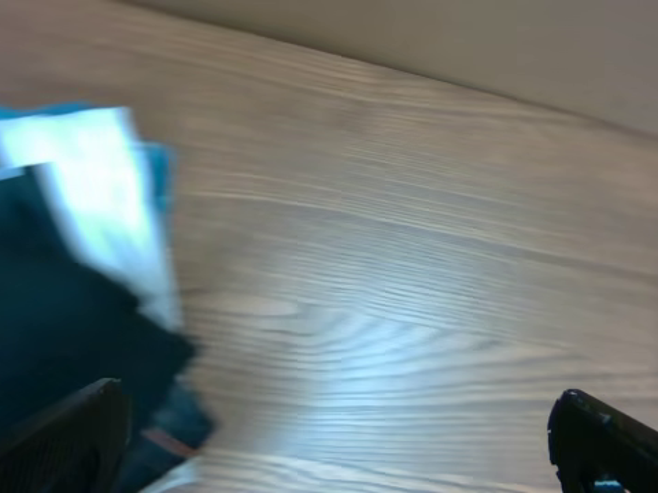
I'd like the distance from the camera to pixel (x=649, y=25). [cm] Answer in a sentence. Pixel (x=649, y=25) sits about 34.6 centimeters away.
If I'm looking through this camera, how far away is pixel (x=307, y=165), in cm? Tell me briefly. 41.8 centimeters or so.
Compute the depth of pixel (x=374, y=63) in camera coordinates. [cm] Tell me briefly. Roughly 45.4 centimeters.
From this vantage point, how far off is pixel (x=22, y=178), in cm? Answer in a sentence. The camera is 26.6 centimeters from pixel (x=22, y=178).
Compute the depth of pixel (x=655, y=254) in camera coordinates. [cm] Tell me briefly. About 45.1 centimeters from the camera.
